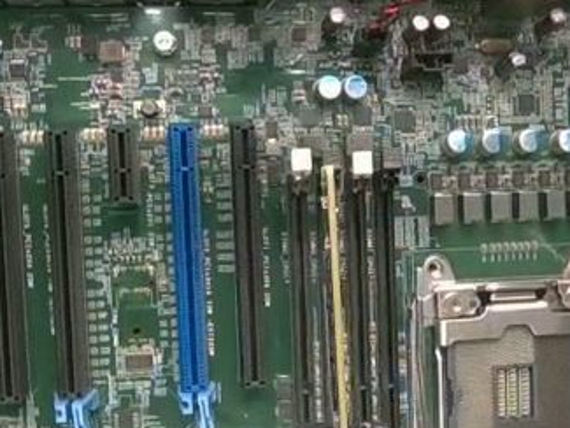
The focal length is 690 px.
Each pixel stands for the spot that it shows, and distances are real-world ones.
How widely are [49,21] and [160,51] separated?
3.9cm

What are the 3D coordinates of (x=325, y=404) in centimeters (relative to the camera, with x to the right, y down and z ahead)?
(1.5, 6.9, 24.7)

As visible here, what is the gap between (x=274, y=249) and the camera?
0.812ft

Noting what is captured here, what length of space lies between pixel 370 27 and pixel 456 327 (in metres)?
0.110

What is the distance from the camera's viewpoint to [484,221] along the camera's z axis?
25.3 cm

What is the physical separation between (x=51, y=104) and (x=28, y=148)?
1.7cm

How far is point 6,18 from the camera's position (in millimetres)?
239

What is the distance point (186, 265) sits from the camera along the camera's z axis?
236 millimetres

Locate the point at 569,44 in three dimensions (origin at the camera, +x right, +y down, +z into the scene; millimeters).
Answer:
(106, -63, 256)

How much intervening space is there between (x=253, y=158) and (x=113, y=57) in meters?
0.060

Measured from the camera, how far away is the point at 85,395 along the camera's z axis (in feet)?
0.774

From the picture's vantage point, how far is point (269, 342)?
24.8 cm

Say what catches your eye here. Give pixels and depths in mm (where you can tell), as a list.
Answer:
- ram (341, 327)
- empty processor socket (518, 381): 253 mm

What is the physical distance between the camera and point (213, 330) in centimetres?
24.6

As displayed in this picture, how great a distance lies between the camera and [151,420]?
245 millimetres
